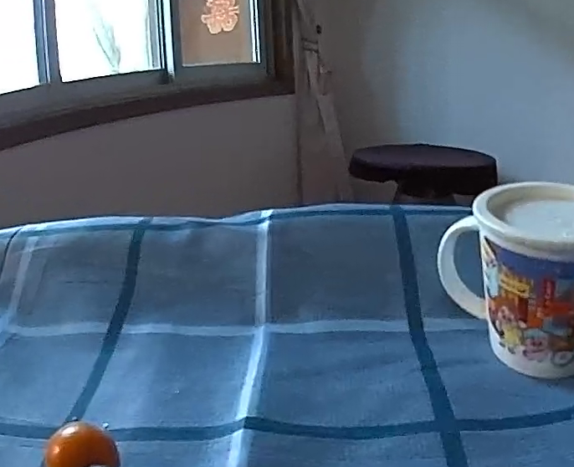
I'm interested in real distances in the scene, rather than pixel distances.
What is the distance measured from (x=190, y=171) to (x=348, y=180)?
0.894 metres

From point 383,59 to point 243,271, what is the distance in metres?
2.352

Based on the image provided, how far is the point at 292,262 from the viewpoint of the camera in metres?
0.373

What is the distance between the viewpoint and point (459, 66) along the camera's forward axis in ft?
7.470

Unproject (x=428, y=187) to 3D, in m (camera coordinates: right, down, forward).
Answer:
(0.562, -0.195, 2.004)

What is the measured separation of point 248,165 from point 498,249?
2.012 meters

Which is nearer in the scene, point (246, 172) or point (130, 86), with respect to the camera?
point (130, 86)

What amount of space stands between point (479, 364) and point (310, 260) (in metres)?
0.142

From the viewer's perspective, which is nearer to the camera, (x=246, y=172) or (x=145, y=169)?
(x=145, y=169)

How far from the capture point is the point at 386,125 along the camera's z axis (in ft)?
8.417

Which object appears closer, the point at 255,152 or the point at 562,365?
the point at 562,365

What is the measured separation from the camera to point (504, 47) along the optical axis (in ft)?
6.964

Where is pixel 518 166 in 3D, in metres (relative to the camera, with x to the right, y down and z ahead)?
(1.079, -0.358, 2.250)

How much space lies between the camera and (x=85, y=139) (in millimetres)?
1511

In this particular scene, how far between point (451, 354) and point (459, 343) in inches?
0.60

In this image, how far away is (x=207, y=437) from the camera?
238 mm

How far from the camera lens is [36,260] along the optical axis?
401 mm

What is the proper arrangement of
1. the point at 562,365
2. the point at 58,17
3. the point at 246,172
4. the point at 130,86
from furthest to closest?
the point at 246,172 > the point at 130,86 > the point at 58,17 > the point at 562,365

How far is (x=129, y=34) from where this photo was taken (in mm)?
1734

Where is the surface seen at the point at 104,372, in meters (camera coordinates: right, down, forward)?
(-0.117, 0.084, 0.303)

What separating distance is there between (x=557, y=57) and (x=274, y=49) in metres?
1.296

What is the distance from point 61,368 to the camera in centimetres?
30.8

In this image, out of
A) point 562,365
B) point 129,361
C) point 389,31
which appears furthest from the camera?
point 389,31
